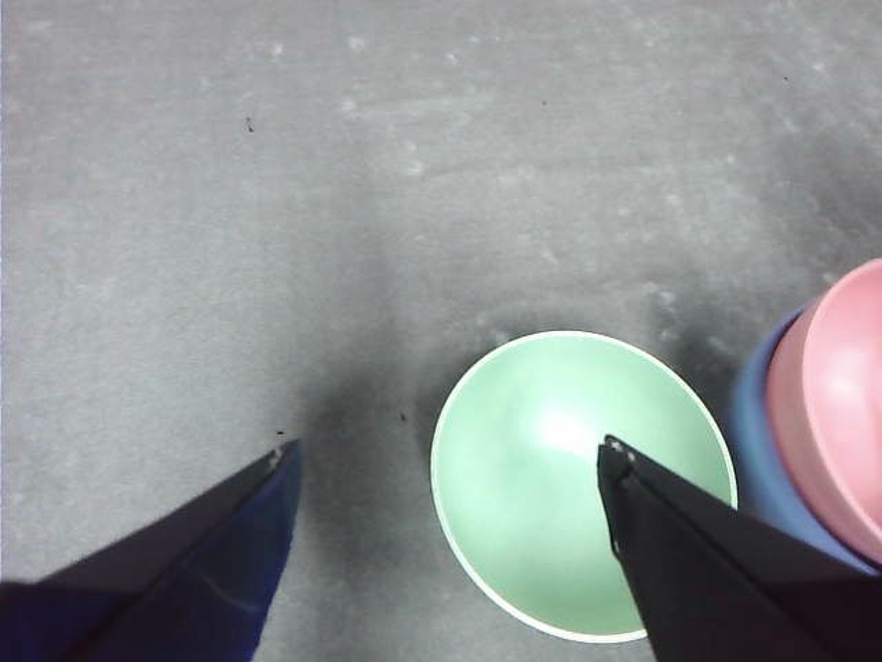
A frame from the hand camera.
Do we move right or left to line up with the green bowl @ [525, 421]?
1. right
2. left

1

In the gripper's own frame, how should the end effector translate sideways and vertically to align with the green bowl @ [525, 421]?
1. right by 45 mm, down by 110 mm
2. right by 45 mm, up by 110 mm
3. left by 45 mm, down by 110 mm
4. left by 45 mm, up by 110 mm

1

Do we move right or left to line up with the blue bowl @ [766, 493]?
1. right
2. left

1

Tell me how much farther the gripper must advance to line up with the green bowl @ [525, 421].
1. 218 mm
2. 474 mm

1

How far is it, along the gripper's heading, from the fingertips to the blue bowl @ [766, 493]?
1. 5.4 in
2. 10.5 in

1

